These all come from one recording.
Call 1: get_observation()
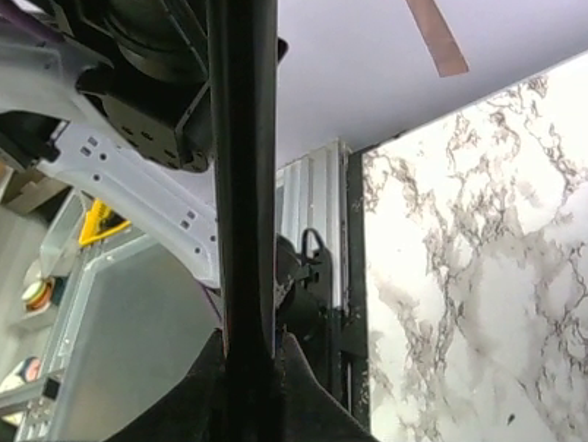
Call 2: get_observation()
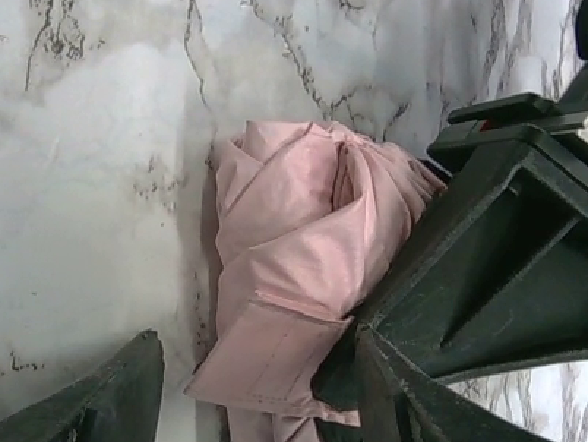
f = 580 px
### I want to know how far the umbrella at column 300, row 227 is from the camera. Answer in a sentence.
From the lens, the umbrella at column 300, row 227 is about 14.0 centimeters away.

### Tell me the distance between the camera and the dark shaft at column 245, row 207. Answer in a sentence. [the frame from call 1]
Along the camera's viewing axis, the dark shaft at column 245, row 207 is 9.0 centimeters out.

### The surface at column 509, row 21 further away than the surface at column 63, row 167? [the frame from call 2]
yep

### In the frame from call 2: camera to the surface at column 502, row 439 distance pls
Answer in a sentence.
By my estimate, the surface at column 502, row 439 is 7.7 centimeters from the camera.

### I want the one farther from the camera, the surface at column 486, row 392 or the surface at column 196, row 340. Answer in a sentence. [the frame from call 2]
When the surface at column 486, row 392 and the surface at column 196, row 340 are compared by camera distance, the farther is the surface at column 486, row 392.

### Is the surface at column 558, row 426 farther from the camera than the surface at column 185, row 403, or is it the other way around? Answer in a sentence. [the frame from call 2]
Of the pair the surface at column 558, row 426 and the surface at column 185, row 403, the one farther out is the surface at column 558, row 426.

